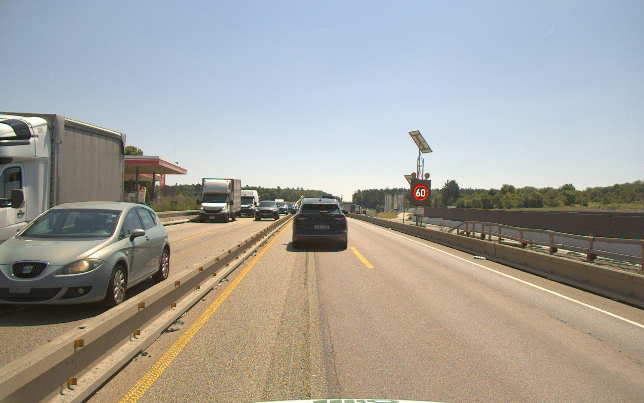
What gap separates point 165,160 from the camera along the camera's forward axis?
57.9m

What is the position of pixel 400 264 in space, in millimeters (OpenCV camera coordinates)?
(1825, 1553, 13403)

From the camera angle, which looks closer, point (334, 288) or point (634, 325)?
point (634, 325)

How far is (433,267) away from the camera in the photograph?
13.0 m

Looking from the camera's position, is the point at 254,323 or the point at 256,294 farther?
the point at 256,294

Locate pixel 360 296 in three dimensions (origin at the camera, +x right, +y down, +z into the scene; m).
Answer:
(0.54, 1.50, 8.68)

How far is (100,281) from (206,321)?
1879mm

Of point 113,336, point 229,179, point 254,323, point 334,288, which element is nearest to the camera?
point 113,336

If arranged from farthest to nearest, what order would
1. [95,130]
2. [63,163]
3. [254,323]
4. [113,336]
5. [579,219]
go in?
1. [579,219]
2. [95,130]
3. [63,163]
4. [254,323]
5. [113,336]

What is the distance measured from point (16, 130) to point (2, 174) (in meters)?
1.83

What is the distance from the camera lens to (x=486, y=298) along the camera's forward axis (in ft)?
28.6

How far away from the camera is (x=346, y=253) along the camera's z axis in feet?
52.3

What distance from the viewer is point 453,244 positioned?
800 inches

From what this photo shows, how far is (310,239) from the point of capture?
16654mm

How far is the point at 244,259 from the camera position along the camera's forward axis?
44.7 ft

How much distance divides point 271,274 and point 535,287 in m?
5.18

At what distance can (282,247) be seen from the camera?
58.9ft

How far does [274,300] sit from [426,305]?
91.0 inches

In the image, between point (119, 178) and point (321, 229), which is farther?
point (321, 229)

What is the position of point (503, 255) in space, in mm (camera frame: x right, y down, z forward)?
(4845, 1495, 14860)

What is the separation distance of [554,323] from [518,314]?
0.56m

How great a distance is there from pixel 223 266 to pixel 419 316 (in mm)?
4879

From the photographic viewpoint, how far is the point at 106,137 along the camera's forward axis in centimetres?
1423
